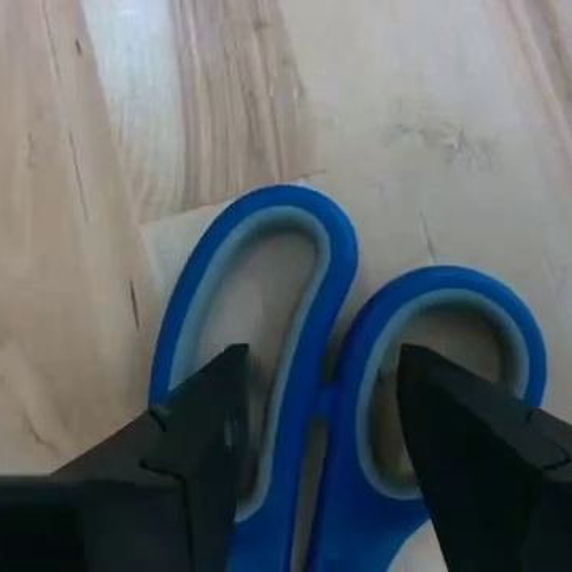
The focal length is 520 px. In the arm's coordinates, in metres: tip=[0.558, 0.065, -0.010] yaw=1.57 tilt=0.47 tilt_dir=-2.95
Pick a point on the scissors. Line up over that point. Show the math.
Scissors: at (348, 405)
Spot straight below the gripper: (335, 371)
Gap right in the picture: about 0.002 m
Gap up in the picture: about -0.004 m
Picture right, in the arm's axes = (cos(yaw), sin(yaw)) = (cos(1.57), sin(1.57)) = (0.001, 1.000)
Picture up, in the arm's axes = (-sin(yaw), cos(yaw)) = (-1.000, 0.001)
Move = gap right * picture right + gap up * picture up = 0.002 * (0.001, 1.000) + (-0.004) * (-1.000, 0.001) = (0.004, 0.002) m
Goal = tip + move = (0.558, 0.065) + (0.004, 0.002) = (0.562, 0.067) m
Length of the move = sqrt(0.004^2 + 0.002^2) = 0.004 m
Lined up already (within 0.02 m)? 0.004 < 0.02, so yes
